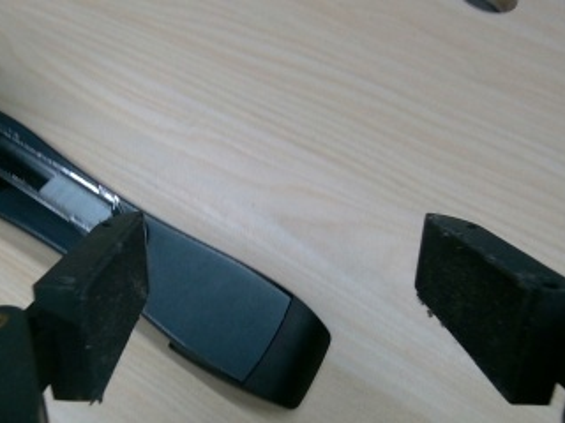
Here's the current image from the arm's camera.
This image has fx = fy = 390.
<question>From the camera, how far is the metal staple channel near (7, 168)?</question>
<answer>16.1 cm</answer>
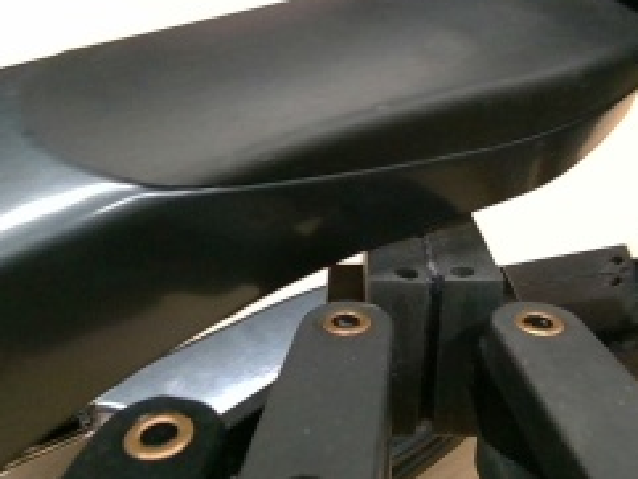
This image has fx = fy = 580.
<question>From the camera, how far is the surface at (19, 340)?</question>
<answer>5.6 cm</answer>
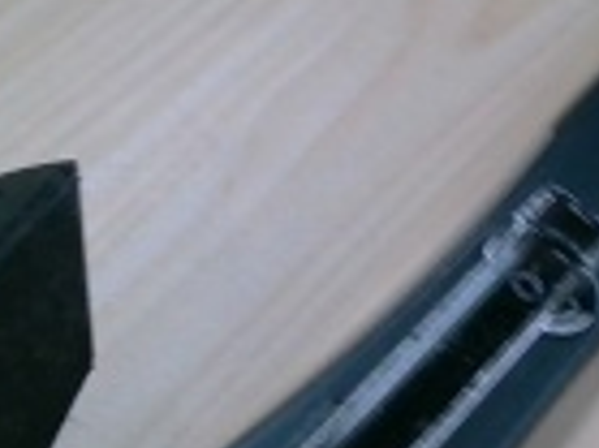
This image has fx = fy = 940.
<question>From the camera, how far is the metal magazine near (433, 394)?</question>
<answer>18.1 cm</answer>
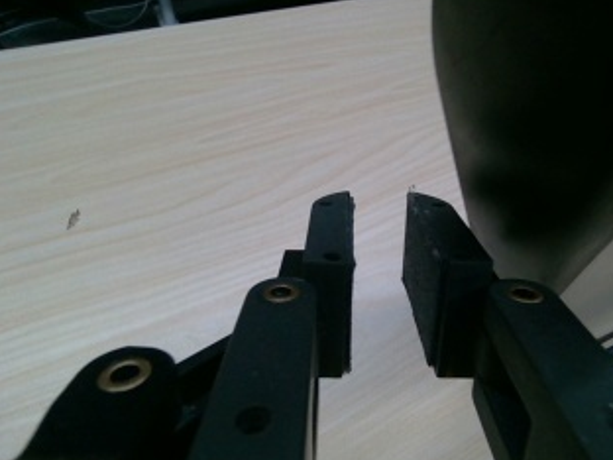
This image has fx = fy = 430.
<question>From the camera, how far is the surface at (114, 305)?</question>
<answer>24.7 cm</answer>
